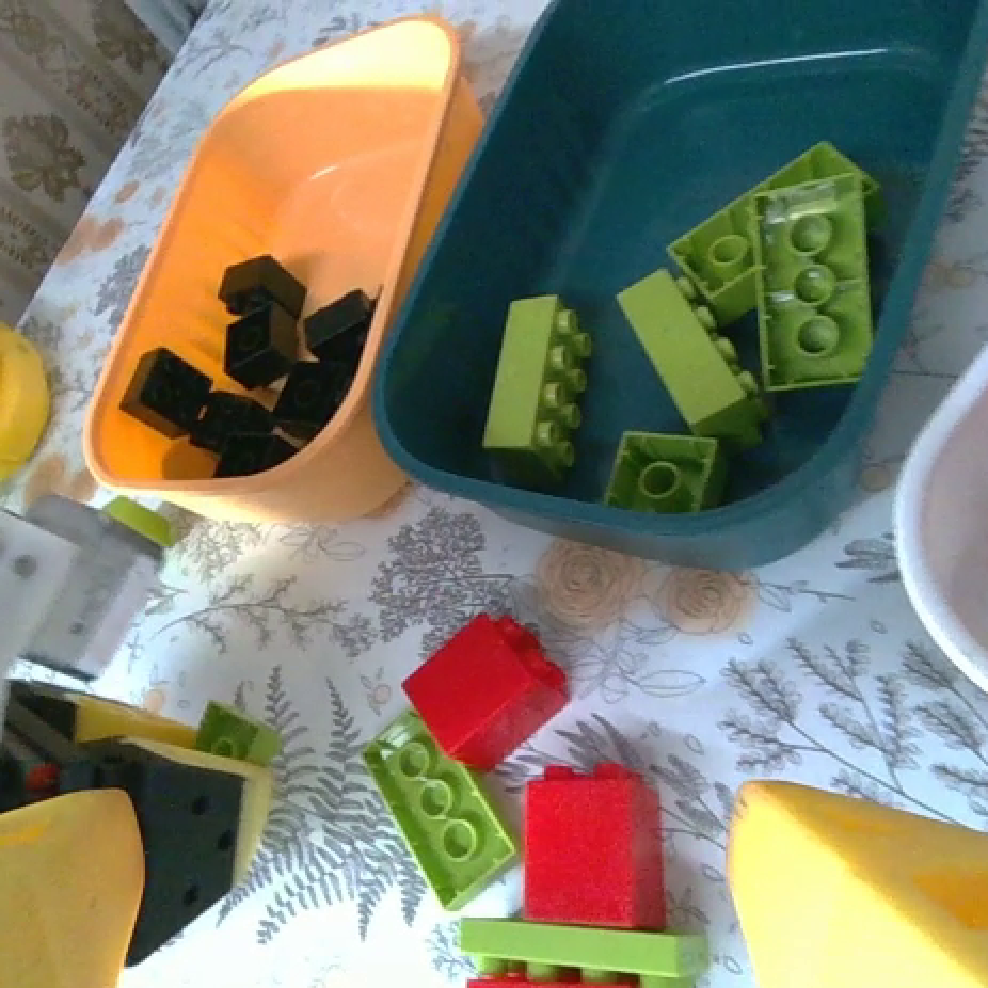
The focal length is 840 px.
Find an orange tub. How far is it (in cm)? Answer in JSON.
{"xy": [376, 129], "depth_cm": 44.0}
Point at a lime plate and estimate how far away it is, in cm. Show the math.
Position in the image: (440, 782)
Edges: (386, 730), (487, 886)
Size in pixels = √((487 - 386)² + (886 - 730)²) = 186 px
Real size ≈ 6.6 cm
Depth = focal length × real size / size in pixels = 840 × 6.6 / 186 = 29.8 cm
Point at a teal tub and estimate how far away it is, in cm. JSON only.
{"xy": [590, 129], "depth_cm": 36.1}
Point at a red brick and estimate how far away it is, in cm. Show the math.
Position in the image: (487, 688)
Edges: (434, 737), (539, 644)
Size in pixels = √((539 - 434)² + (737 - 644)²) = 140 px
Real size ≈ 4.5 cm
Depth = focal length × real size / size in pixels = 840 × 4.5 / 140 = 27.0 cm
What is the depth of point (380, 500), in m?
0.348
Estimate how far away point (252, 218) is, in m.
0.460
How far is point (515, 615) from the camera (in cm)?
30.7
